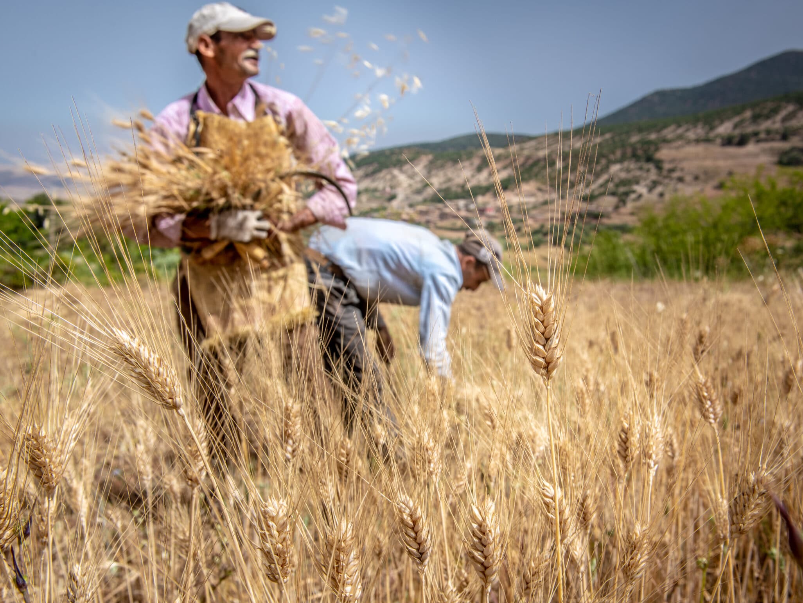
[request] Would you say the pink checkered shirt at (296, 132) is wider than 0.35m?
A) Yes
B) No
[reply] A)
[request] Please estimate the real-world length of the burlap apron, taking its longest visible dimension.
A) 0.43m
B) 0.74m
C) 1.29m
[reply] B)
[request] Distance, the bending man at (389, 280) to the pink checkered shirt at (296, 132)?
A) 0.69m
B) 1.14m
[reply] A)
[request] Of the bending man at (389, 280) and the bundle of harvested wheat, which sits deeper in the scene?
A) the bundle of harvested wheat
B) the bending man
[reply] B)
